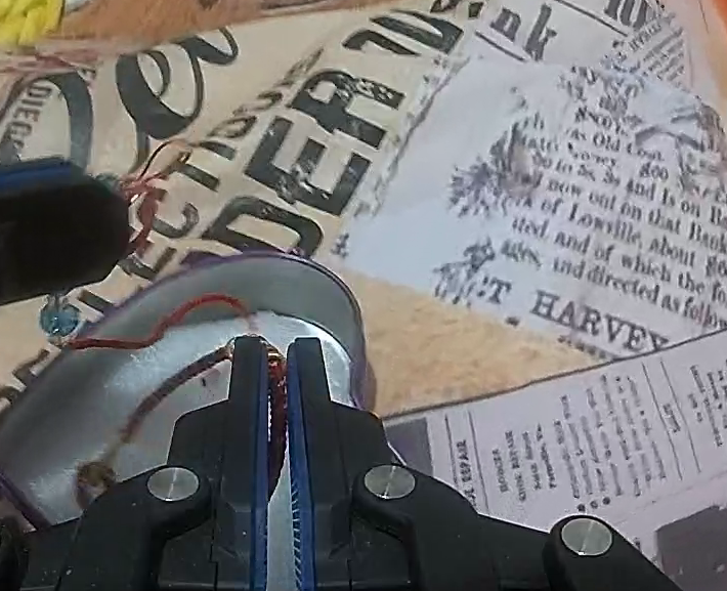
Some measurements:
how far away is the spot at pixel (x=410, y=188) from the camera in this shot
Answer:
23 cm
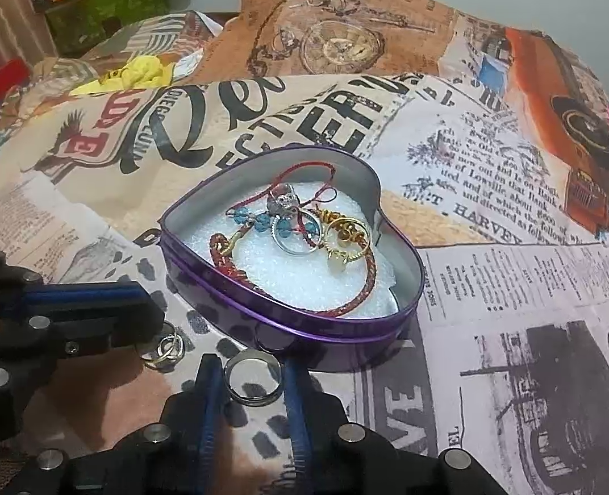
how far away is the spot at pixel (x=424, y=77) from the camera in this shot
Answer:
33 cm
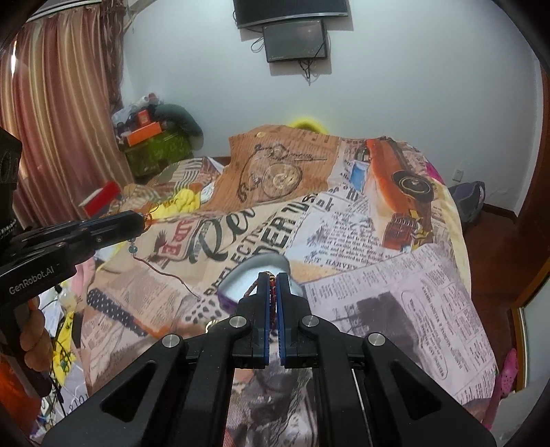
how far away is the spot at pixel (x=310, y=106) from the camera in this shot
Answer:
127 cm
